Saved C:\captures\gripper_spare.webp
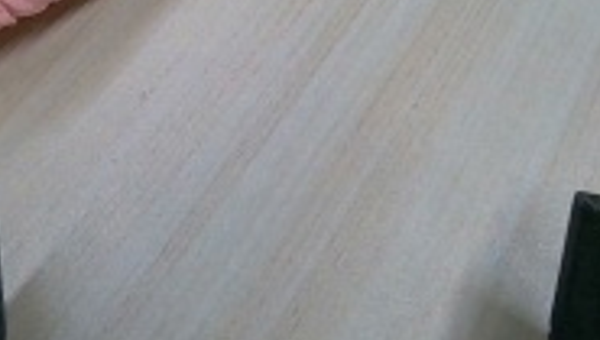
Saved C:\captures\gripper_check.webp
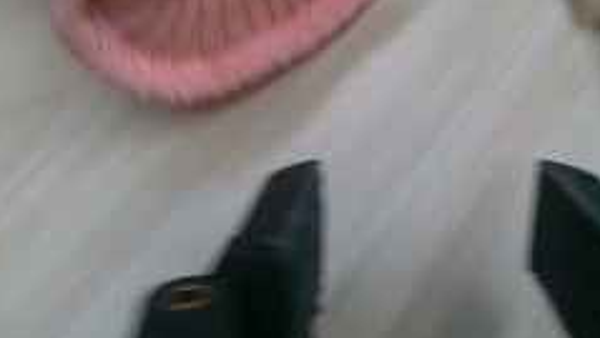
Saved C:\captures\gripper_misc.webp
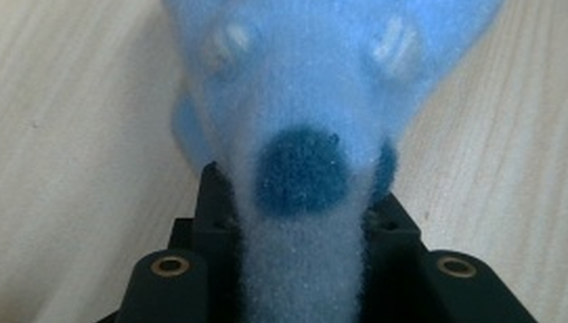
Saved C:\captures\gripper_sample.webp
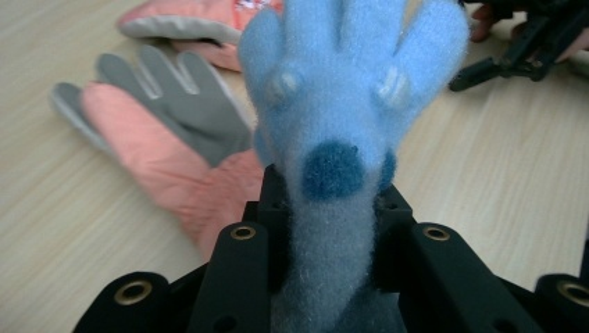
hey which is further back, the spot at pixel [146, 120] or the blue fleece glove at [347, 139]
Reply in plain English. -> Probably the spot at pixel [146, 120].
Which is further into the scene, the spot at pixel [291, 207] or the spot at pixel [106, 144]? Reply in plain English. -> The spot at pixel [106, 144], by depth.
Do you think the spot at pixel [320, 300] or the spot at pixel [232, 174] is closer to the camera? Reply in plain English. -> The spot at pixel [320, 300].
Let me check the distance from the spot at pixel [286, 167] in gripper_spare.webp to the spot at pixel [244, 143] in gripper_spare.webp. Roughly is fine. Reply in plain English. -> 8 mm
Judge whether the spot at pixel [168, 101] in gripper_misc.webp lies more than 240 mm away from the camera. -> No
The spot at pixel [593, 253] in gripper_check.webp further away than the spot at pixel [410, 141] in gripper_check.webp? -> No
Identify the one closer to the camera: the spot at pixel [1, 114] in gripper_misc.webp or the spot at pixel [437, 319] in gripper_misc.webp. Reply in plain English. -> It's the spot at pixel [437, 319] in gripper_misc.webp.
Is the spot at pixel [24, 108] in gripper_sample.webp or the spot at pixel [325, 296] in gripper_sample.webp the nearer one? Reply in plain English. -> That's the spot at pixel [325, 296] in gripper_sample.webp.
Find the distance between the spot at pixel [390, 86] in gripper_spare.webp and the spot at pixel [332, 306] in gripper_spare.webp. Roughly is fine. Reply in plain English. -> Roughly 43 mm.
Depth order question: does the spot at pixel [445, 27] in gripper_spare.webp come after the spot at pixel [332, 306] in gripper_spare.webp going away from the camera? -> Yes
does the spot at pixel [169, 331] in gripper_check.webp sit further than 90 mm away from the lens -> No
